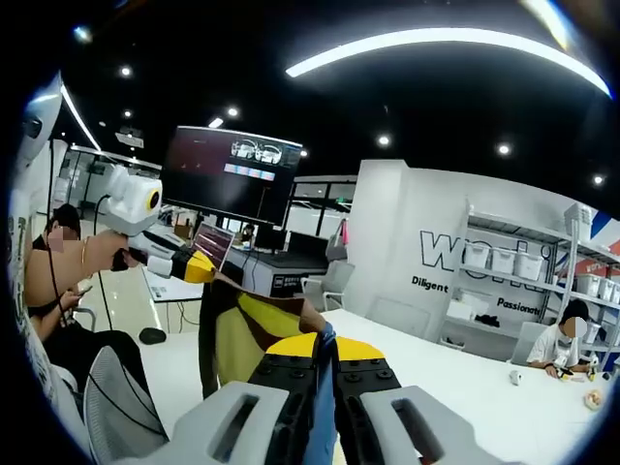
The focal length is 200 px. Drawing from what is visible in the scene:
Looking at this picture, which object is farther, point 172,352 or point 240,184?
point 240,184

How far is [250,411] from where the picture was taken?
49mm

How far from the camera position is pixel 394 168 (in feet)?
9.02

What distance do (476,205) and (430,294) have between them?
4.568 ft

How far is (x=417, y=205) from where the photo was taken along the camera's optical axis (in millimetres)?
2697

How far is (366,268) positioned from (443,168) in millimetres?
1914

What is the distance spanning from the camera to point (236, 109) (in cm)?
300.6

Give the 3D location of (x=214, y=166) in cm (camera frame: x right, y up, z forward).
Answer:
(-42.9, 30.6, 69.5)

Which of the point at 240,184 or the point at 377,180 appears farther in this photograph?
the point at 377,180

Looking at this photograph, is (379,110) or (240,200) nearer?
(240,200)

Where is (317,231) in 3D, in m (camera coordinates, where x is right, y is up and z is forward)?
(-0.097, 0.239, 4.226)

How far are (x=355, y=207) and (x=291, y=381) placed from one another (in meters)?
3.04

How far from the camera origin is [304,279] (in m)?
2.60

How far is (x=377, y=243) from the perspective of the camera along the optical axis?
2.77m

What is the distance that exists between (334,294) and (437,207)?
1.86 meters

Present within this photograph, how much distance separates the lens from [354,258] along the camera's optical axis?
290.5 centimetres

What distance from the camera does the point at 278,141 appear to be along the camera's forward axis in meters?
0.73

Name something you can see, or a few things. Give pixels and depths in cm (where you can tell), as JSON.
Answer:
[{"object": "garment", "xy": [241, 340]}, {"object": "long white table", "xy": [465, 383], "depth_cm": 51.5}, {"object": "person", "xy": [567, 344]}, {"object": "monitor", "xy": [232, 174], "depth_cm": 71.3}]
